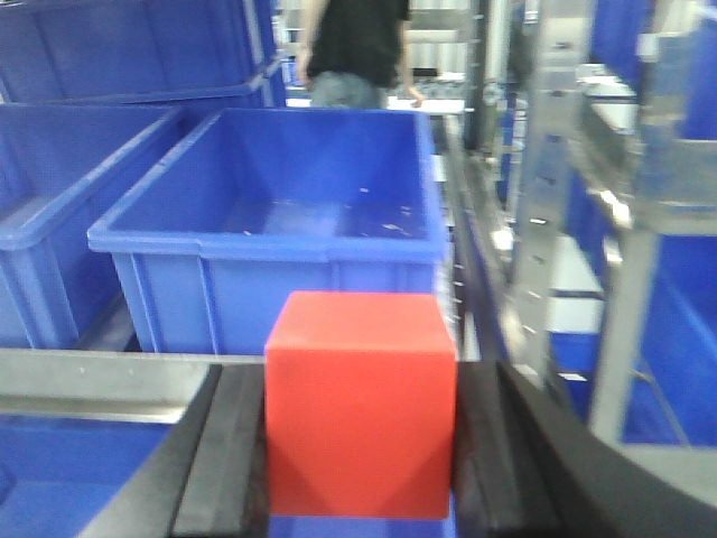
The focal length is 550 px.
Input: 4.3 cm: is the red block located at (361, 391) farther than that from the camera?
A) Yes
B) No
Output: A
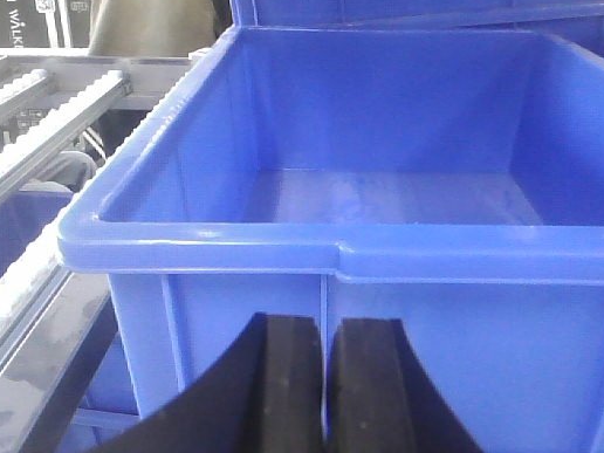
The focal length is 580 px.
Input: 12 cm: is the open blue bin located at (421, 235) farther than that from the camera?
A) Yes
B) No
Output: A
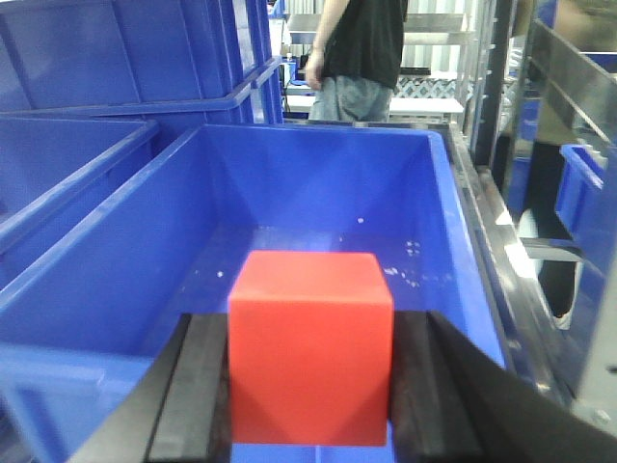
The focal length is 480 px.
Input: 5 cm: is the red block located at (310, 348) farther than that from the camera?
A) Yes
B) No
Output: A
